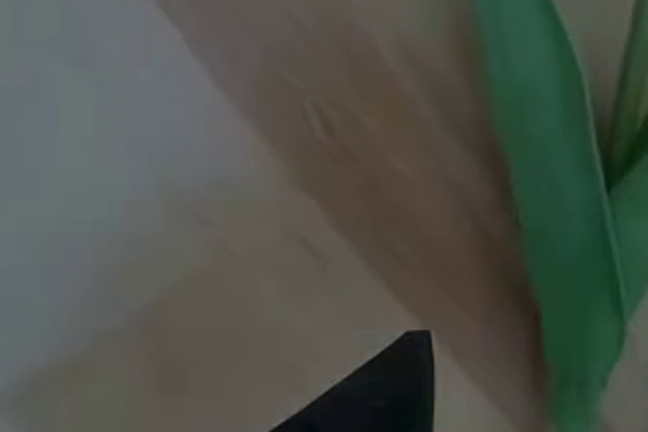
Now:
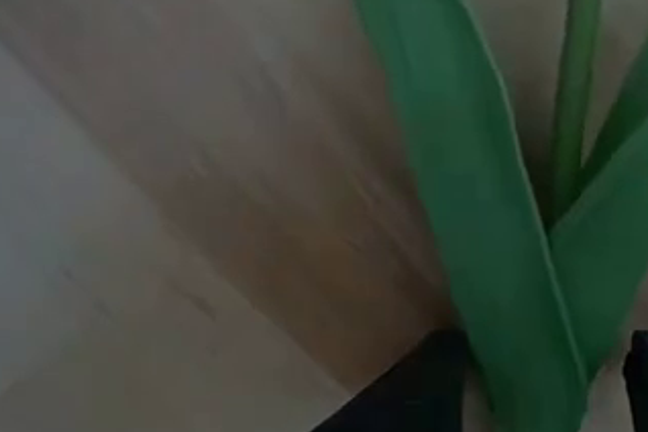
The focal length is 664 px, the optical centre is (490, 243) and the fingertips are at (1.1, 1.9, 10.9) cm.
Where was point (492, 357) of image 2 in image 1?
[551, 296]
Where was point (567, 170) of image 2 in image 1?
[621, 155]
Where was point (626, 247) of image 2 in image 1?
out of view
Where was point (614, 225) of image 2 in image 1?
out of view
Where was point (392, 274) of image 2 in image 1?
[465, 227]
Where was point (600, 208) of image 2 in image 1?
[647, 185]
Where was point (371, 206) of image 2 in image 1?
[453, 171]
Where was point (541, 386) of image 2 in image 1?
[591, 323]
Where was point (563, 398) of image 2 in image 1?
[607, 331]
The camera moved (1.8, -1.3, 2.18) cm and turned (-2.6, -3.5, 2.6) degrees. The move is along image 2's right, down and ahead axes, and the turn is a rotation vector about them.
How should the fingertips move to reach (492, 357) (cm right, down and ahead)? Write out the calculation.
Same point in image 1: (551, 296)
Lens distortion: small
Corrected for the turn = (551, 296) rotated by (2.6, 3.5, -2.6) degrees = (594, 262)
Shift in x = 594 - 492 = 102 px
Pixels from centre = 594 - 490 = 104 px
Depth = (focal length × move right - pixels from centre × move ahead) / shift = (664 × 1.8 - 104 × 2.18) / 102 = (1195.2 - 226.72) / 102 = 968.48 / 102 = 9.5 cm
Right of the camera = (x - centre x) × depth / focal length = (492 - 490) × 9.5 / 664 = 0.0 cm
Down from the camera = (y - centre y) × depth / focal length = (357 - 243) × 9.5 / 664 = 1.6 cm
From the fingertips = (right, down, depth) - fingertips = (0.0, 1.6, 9.5) - (1.1, 1.9, 10.9) = (-1.1, -0.3, -1.4) cm
Between the fingers? yes
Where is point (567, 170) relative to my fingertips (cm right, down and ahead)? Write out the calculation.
Same point in image 1: (621, 155)
Lens distortion: small
Corrected for the turn = (621, 155) rotated by (2.6, 3.5, -2.6) degrees = (660, 116)
Shift in x = 660 - 567 = 93 px
Pixels from centre = 660 - 490 = 170 px
Depth = (focal length × move right - pixels from centre × move ahead) / shift = (664 × 1.8 - 170 × 2.18) / 93 = (1195.2 - 370.6) / 93 = 824.6 / 93 = 8.9 cm
Right of the camera = (x - centre x) × depth / focal length = (567 - 490) × 8.9 / 664 = 1.0 cm
Down from the camera = (y - centre y) × depth / focal length = (170 - 243) × 8.9 / 664 = -1.0 cm
From the fingertips = (right, down, depth) - fingertips = (1.0, -1.0, 8.9) - (1.1, 1.9, 10.9) = (-0.1, -2.9, -2.0) cm
Between the fingers? no
